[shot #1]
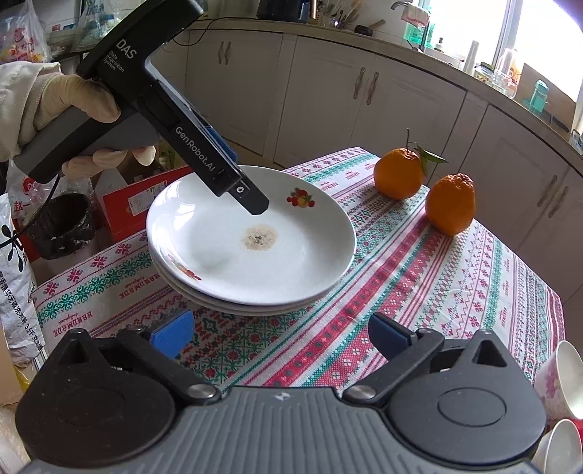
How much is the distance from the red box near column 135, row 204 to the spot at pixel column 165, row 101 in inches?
26.3 inches

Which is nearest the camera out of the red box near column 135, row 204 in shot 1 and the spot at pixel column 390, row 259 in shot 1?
The spot at pixel column 390, row 259 in shot 1

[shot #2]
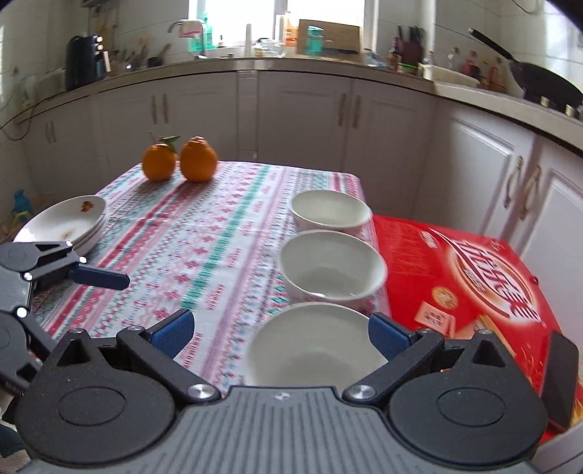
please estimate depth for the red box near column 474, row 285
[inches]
12.9 inches

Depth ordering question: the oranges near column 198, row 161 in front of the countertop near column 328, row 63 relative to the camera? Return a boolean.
True

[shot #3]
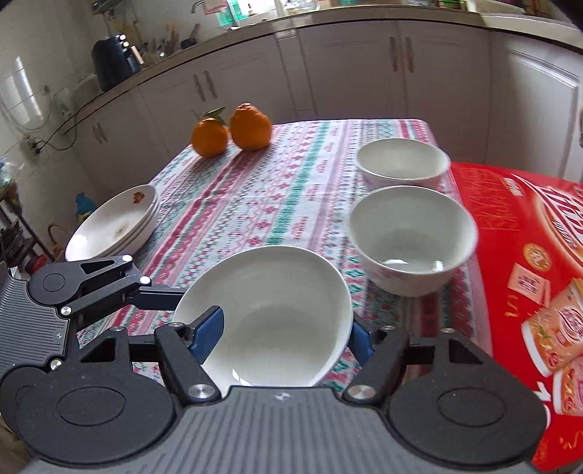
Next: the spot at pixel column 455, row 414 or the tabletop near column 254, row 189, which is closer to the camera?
The spot at pixel column 455, row 414

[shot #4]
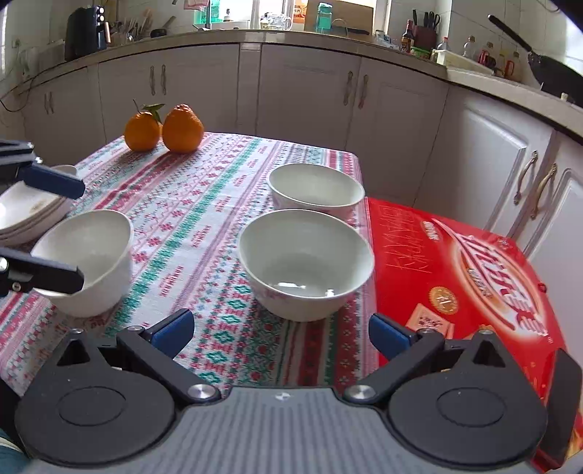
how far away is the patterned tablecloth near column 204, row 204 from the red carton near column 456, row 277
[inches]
13.3 inches

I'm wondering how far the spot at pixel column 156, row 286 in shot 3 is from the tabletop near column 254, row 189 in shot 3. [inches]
9.7 inches

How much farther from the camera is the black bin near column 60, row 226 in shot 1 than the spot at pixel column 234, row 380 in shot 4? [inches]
21.1 inches

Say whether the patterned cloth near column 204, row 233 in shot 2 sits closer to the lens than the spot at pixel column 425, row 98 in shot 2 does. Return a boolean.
True

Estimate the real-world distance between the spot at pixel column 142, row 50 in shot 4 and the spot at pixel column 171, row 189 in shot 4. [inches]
39.2 inches

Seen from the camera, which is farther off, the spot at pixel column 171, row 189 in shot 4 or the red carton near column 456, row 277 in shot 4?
The spot at pixel column 171, row 189 in shot 4

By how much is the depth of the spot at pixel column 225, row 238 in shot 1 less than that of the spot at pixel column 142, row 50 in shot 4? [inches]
22.3 inches

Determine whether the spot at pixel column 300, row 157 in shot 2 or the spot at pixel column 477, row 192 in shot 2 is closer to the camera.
The spot at pixel column 477, row 192 in shot 2

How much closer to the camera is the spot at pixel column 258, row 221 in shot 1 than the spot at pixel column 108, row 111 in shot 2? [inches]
29.4 inches

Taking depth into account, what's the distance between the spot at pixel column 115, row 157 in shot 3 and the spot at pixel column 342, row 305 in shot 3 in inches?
71.0 inches

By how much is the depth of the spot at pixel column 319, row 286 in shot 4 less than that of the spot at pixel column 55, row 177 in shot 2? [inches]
39.8 inches

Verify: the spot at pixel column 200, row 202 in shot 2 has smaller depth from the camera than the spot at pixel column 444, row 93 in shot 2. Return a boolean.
True

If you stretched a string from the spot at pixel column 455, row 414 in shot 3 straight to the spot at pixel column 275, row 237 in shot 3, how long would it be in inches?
10.6 inches

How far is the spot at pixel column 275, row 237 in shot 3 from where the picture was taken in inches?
11.9 inches

